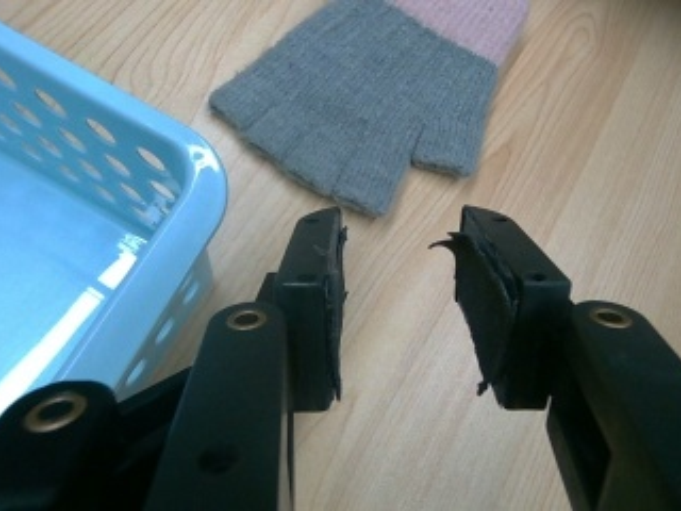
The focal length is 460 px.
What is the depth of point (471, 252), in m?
0.10
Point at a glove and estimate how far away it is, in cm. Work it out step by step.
Location: (358, 101)
Endpoints: (213, 107), (488, 107)
Apparent span = 488 − 213 = 275 px
True span ≈ 13.1 cm
Distance = focal length × true span / apparent span = 460 × 13.1 / 275 = 21.9 cm
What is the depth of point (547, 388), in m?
0.08
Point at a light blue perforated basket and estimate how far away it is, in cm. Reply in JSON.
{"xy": [73, 186], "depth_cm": 16.9}
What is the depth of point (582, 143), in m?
0.24
